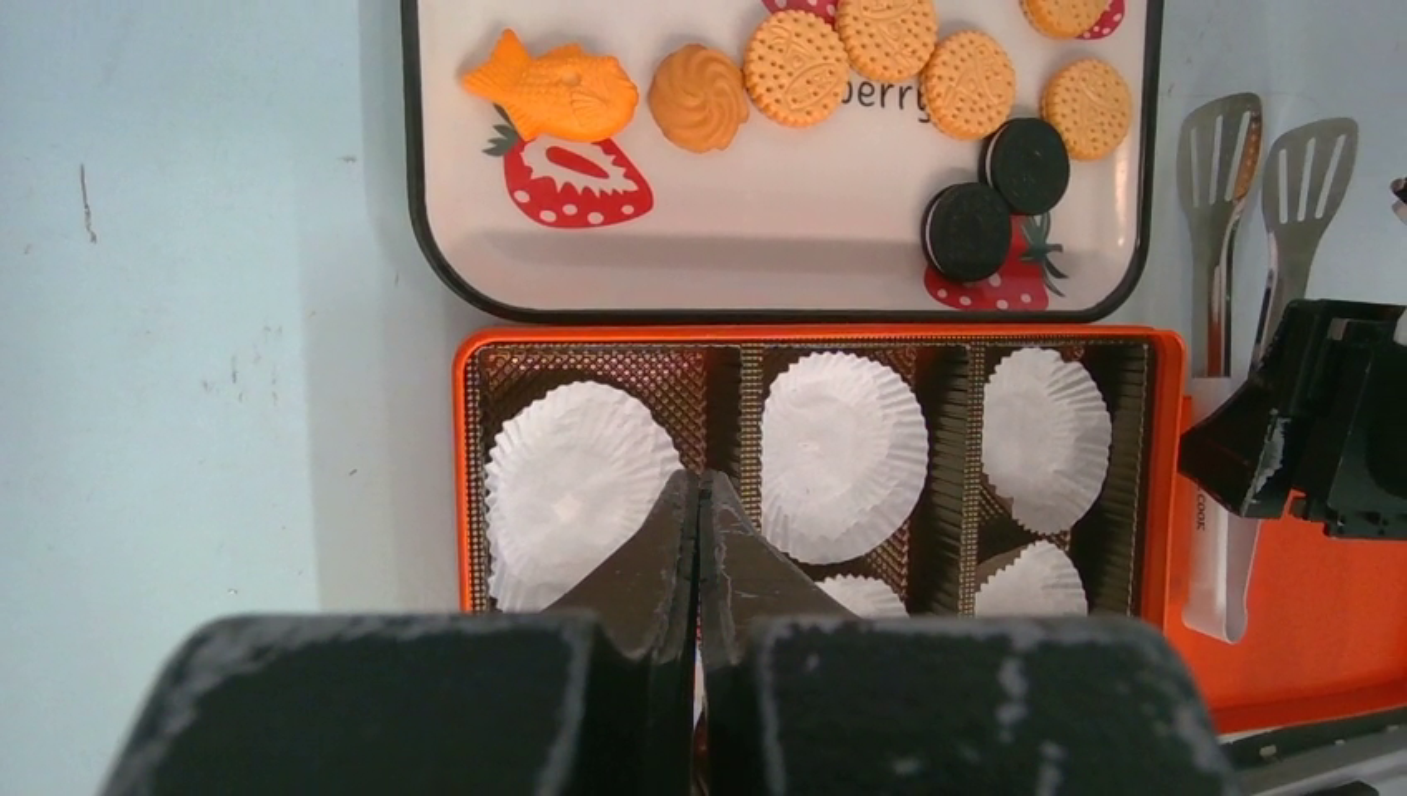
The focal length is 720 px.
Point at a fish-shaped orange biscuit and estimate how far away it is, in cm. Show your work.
Pixel: (564, 92)
Edges: (468, 74), (633, 111)
Span in the image = √((633 - 468)² + (111 - 74)²) = 169 px
True span ≈ 6.2 cm
Depth = focal length × true span / span in the image = 720 × 6.2 / 169 = 26.4 cm
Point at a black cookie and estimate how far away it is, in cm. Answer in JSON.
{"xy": [1022, 165], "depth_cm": 33.9}
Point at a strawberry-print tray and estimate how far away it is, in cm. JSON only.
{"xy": [618, 231], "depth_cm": 29.3}
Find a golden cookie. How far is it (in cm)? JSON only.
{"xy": [793, 58], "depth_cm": 30.0}
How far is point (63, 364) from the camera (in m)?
0.241
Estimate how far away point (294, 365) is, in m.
0.263
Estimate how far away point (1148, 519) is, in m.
0.344
